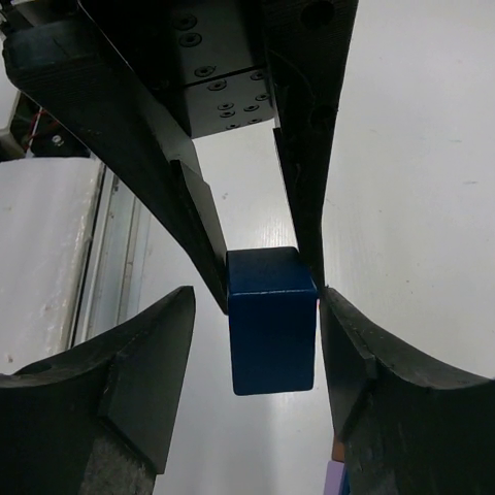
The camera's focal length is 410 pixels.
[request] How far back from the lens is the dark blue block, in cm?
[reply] 13.2 centimeters
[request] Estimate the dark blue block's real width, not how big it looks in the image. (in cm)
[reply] 2.9 centimeters
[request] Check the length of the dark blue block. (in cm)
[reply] 5.4 centimeters
